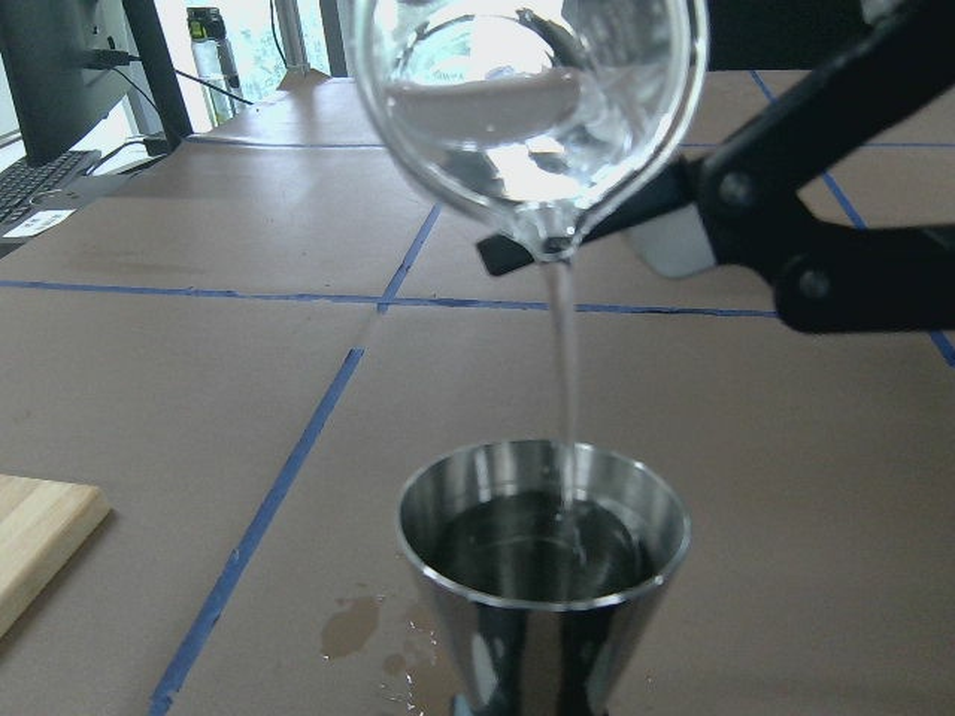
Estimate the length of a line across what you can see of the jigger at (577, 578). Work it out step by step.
Physical span ≈ 3.7 cm
Edge pixels: (417, 578), (670, 578)
Span in the image = 670 - 417 = 253 px
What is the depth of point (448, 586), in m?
0.10
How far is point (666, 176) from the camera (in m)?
0.12
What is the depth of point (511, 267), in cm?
13.4
